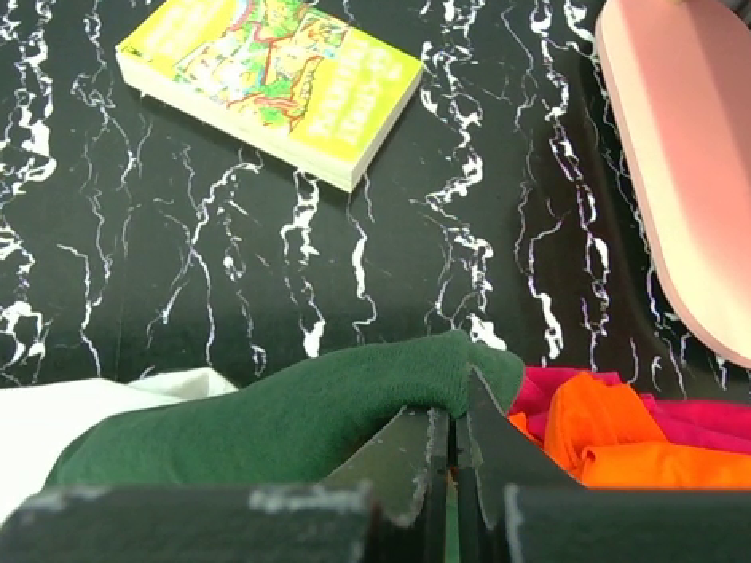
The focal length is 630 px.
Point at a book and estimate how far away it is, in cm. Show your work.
Location: (238, 53)
Opposite edges: (153, 13), (390, 128)
Span in pixels = √((390 - 153)² + (128 - 13)²) = 263 px
Real span ≈ 20.2 cm
Depth = focal length · real span / span in pixels = 630 · 20.2 / 263 = 48.4 cm
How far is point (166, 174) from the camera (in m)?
0.460
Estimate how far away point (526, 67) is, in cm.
57.2
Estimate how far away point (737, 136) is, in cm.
55.6
